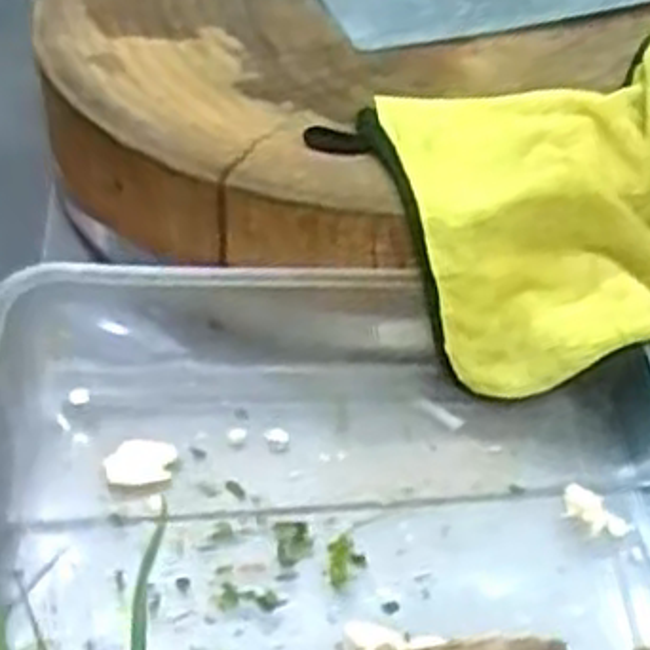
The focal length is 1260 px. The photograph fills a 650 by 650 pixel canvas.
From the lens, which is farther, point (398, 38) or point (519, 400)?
point (398, 38)

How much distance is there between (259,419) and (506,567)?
0.158 meters

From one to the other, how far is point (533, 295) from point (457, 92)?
15.6 centimetres

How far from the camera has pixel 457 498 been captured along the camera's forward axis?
635mm

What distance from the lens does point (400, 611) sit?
1.876ft

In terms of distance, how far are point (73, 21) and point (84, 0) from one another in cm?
2.9

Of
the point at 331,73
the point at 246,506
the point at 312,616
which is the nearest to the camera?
the point at 312,616

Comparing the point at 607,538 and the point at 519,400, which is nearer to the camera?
the point at 607,538

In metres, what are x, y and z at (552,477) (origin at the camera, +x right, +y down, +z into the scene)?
(0.116, 0.078, 0.645)

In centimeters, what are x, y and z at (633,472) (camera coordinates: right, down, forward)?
(15.9, 7.6, 64.4)

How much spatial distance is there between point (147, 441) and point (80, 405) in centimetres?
3.9

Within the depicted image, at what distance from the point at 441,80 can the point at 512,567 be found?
31.1cm

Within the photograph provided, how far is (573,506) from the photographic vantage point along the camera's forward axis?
0.619 m

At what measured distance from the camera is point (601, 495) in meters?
0.632

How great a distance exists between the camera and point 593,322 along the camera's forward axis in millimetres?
645

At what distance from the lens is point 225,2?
2.759 feet

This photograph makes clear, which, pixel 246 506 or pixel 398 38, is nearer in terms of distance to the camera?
pixel 246 506

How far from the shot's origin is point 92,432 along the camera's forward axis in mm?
645

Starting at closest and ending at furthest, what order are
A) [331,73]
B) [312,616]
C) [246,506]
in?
[312,616] → [246,506] → [331,73]

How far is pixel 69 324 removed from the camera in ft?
2.120

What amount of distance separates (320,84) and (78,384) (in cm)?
23.8

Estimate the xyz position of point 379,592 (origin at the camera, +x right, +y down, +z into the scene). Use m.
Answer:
(0.025, 0.121, 0.579)

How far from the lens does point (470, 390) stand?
2.192 ft
